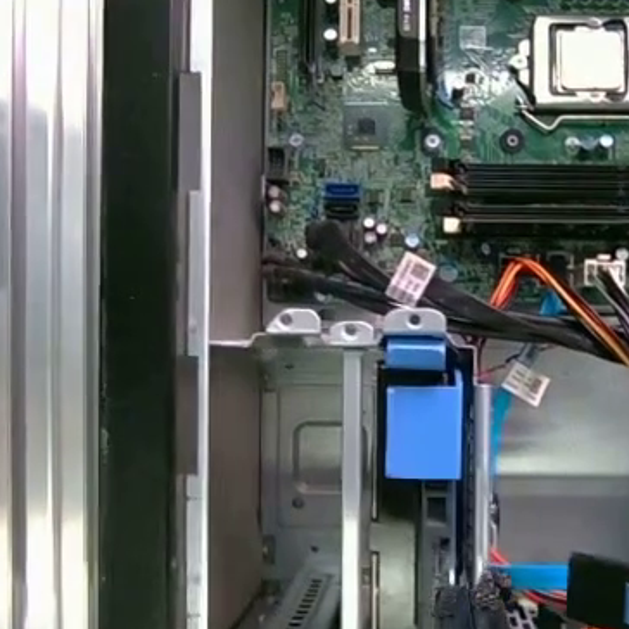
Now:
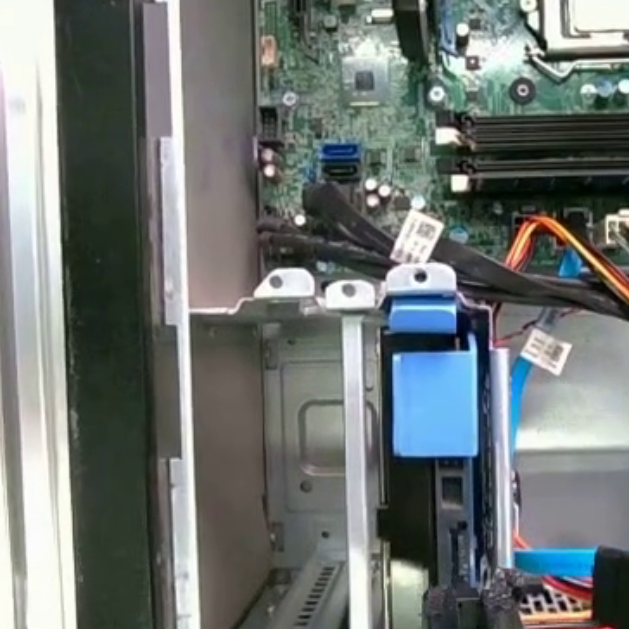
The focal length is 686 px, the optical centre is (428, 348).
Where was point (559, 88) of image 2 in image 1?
[545, 140]
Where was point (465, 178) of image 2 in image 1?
[457, 221]
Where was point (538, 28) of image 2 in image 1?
[528, 84]
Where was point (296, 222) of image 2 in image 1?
[298, 254]
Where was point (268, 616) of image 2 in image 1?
[259, 624]
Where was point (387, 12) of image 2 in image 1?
[390, 64]
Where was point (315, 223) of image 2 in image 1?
[315, 256]
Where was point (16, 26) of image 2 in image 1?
[41, 62]
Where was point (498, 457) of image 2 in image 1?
[479, 481]
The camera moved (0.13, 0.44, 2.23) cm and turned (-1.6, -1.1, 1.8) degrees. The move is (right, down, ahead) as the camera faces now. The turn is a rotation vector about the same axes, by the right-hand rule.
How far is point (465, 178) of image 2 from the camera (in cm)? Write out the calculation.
Match in image 1: (457, 221)
Lens distortion: small
With the camera's turn undone = (457, 221) rotated by (1.6, 1.1, -1.8) degrees = (466, 200)
Shift in y = 200 − 178 = 22 px
Pixels from centre = 200 − 348 = -148 px
Depth = (focal length × move down − pixels from centre × move ahead) ÷ shift = (686 × 0.44 − (-148) × 2.23) ÷ 22 = (301.84 − (-330.04)) ÷ 22 = 631.88 ÷ 22 = 28.7 cm
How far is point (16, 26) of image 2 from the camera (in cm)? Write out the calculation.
Match in image 1: (41, 62)
Lens distortion: too large to triangulate
Depth by eye ≈ 32.8 cm
